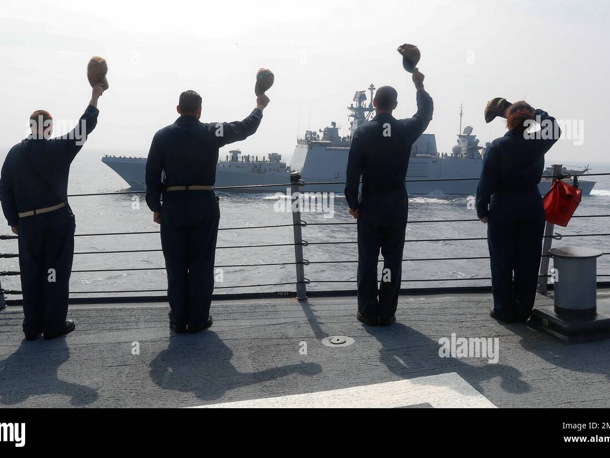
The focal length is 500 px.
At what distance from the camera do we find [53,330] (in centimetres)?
336

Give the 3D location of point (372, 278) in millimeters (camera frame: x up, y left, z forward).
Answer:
(-348, -476, 3476)

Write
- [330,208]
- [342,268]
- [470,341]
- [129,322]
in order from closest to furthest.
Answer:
[470,341]
[129,322]
[342,268]
[330,208]

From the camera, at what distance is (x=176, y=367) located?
112 inches

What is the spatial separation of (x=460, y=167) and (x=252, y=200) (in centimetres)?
2057

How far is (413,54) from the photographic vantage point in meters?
3.45

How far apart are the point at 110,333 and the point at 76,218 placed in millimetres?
37578

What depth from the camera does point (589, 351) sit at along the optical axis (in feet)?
9.49

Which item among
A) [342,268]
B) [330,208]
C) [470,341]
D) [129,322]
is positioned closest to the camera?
[470,341]

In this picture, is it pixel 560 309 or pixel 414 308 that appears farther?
pixel 414 308

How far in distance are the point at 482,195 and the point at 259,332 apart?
1.80m

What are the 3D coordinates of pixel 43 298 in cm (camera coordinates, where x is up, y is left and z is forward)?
(-47, 177, 336)

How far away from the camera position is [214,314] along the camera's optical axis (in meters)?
3.89

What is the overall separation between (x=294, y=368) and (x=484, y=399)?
100cm

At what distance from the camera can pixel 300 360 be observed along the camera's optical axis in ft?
9.46

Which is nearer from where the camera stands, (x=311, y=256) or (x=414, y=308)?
(x=414, y=308)

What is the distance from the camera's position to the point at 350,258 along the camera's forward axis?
22848 mm

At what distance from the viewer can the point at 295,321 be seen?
365cm

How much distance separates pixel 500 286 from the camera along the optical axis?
11.3ft

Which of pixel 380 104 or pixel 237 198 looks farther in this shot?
pixel 237 198

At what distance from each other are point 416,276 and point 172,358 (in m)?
16.7

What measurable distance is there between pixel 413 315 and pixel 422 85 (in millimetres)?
1666

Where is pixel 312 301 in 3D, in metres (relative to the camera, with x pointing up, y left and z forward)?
(-0.61, -0.06, 4.18)
